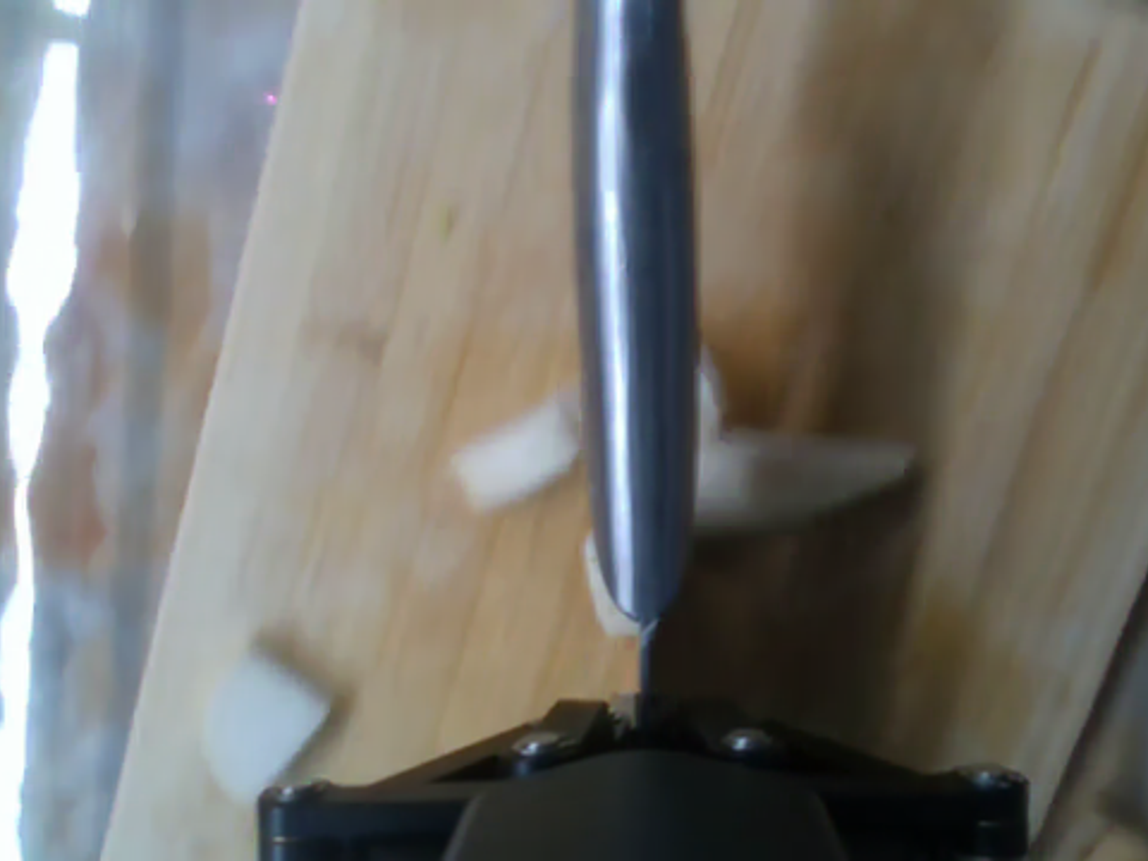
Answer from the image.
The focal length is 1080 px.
[INFO] the white radish seen at (269, 709) breadth (m): 0.026
[INFO] measured distance the wooden cutting board seen at (1003, 171) to the white radish seen at (269, 709) (m): 0.222
[INFO] lens-to-wooden cutting board seen at (1003, 171) distance (m): 0.254
